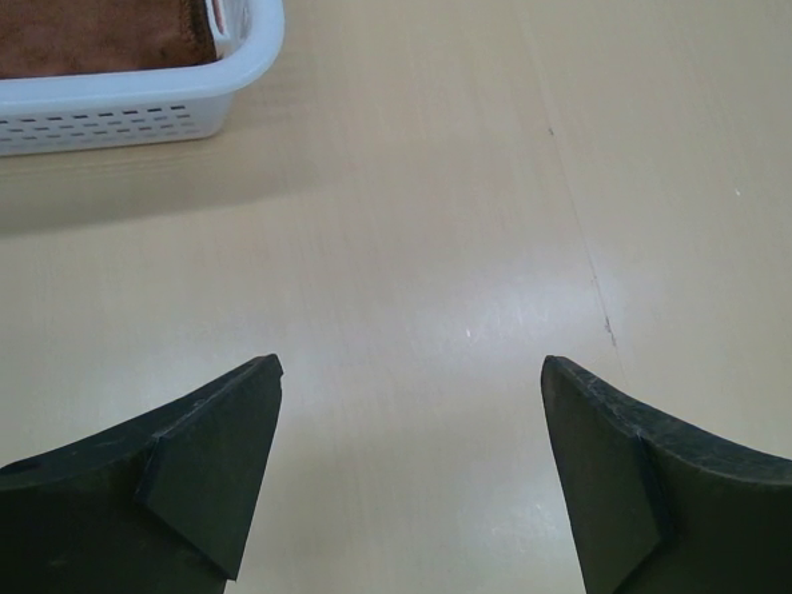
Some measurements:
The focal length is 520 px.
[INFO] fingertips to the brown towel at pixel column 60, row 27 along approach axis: 7.6 in
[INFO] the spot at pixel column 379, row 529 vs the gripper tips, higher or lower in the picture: Lower
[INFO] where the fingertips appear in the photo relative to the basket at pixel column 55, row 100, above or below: Below
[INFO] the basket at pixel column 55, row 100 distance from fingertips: 6.8 in
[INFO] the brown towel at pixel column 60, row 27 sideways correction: Left 7.1 in
